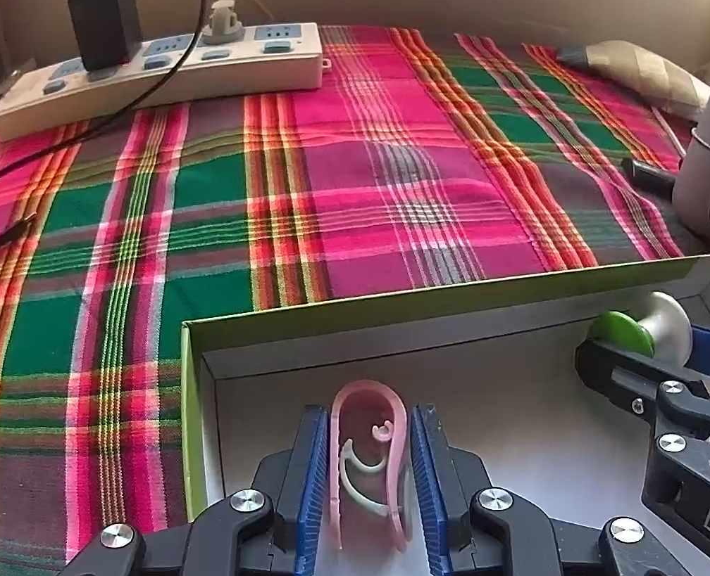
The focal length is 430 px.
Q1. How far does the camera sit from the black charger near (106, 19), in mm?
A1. 212 mm

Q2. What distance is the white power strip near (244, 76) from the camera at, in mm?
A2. 250 mm

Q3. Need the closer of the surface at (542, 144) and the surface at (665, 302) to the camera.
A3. the surface at (665, 302)

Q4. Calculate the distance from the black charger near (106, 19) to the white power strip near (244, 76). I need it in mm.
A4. 110 mm

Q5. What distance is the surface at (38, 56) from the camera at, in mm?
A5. 337 mm

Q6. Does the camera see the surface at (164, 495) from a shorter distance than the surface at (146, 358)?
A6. yes

